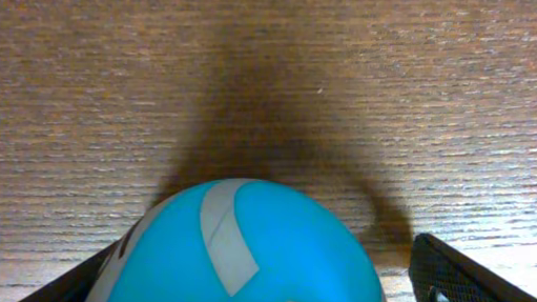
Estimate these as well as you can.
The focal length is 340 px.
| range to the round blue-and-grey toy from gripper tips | 29 mm |
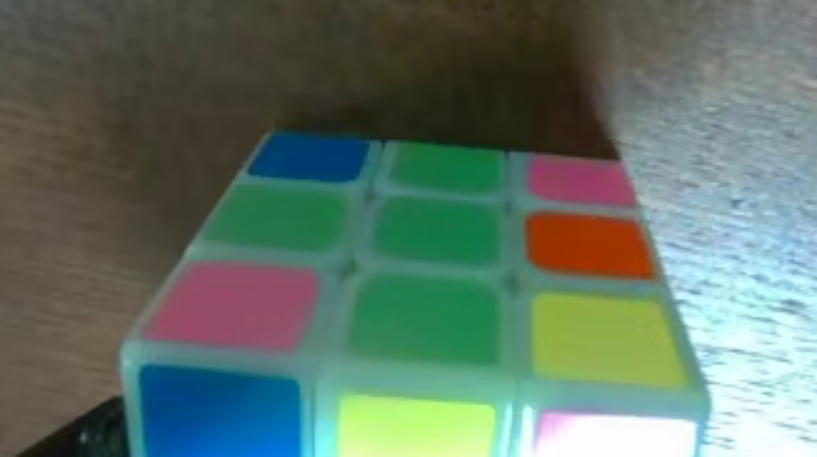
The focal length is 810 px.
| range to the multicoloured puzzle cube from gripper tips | 24 mm |
